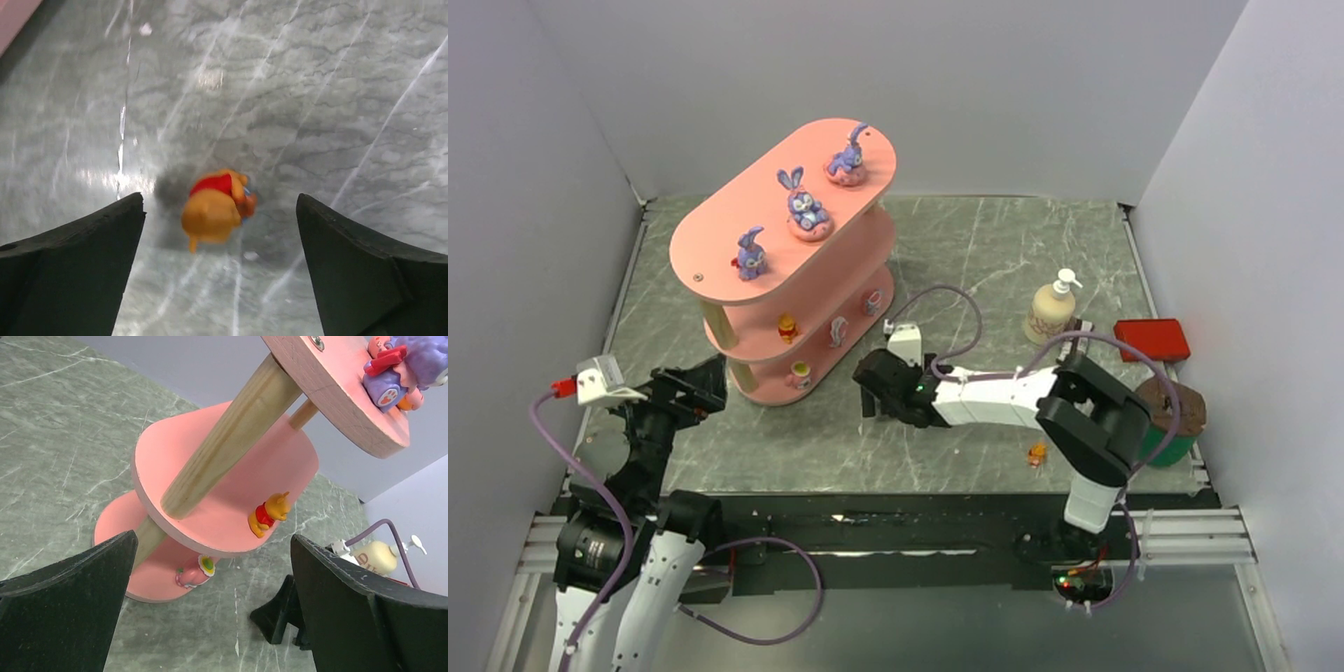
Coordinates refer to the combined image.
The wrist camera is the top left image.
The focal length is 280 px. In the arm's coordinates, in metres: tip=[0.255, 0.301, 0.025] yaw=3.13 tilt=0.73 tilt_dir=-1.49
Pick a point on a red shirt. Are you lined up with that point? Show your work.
Red shirt: at (212, 184)
Spot straight below the gripper: (219, 200)
Offset right in the image ≈ -0.001 m
Offset up in the image ≈ 0.012 m
Image right, in the arm's axes = (cos(yaw), sin(yaw)) = (cos(3.13), sin(3.13)) = (-1.000, 0.012)
Image up, in the arm's axes = (-sin(yaw), cos(yaw)) = (-0.012, -1.000)
Move = offset right * image right + offset up * image up = -0.001 * (-1.000, 0.012) + 0.012 * (-0.012, -1.000) = (0.001, -0.012) m
Goal = tip + move = (0.255, 0.301) + (0.001, -0.012) = (0.256, 0.289) m
Length of the move = sqrt(0.001^2 + (-0.012)^2) = 0.012 m
Lined up (within 0.02 m)? 0.012 < 0.02, so yes
